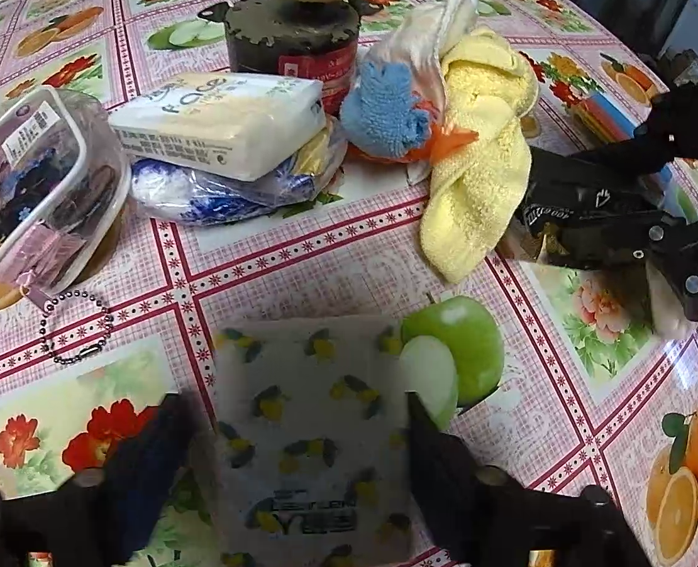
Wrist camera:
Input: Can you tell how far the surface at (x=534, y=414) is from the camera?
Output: 131 mm
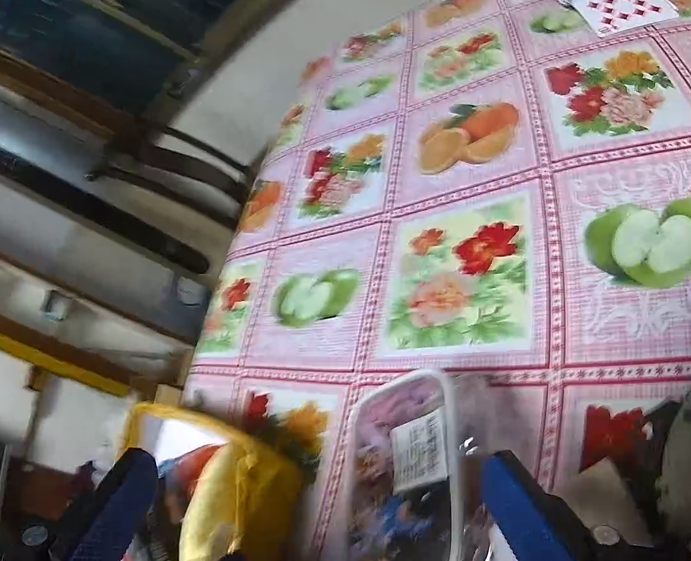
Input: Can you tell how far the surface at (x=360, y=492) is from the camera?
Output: 160 mm
